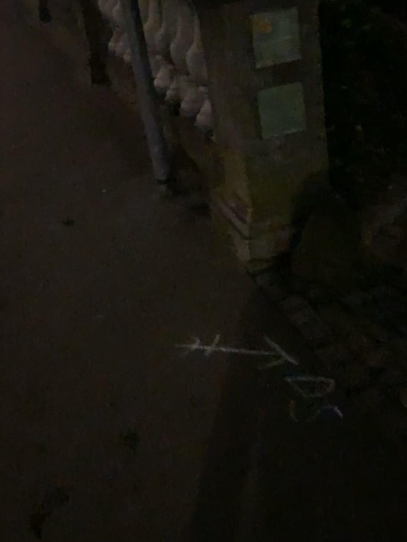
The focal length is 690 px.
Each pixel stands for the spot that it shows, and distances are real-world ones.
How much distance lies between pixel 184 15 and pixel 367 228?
1471mm

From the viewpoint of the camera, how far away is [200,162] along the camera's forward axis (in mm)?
3174

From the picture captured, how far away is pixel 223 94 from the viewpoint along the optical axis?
2.44 meters

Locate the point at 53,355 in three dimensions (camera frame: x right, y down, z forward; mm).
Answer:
(-484, 272, 2287)

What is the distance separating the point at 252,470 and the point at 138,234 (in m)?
1.40

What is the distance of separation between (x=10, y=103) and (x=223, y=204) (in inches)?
106

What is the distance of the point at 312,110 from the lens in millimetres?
2414

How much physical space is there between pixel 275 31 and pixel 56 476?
1.51m

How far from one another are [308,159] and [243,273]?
1.57 ft

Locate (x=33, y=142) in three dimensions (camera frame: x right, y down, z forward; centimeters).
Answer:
(-102, -77, 418)

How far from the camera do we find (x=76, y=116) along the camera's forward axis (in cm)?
449

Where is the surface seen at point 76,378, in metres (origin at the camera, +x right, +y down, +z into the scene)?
(-0.39, 0.33, 2.17)

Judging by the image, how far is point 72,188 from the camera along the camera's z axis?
346 centimetres

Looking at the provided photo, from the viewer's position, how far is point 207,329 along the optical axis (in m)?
2.25

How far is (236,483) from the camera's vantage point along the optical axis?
5.59 feet

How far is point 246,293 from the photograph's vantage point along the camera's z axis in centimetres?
239

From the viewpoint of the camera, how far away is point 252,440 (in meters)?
1.82
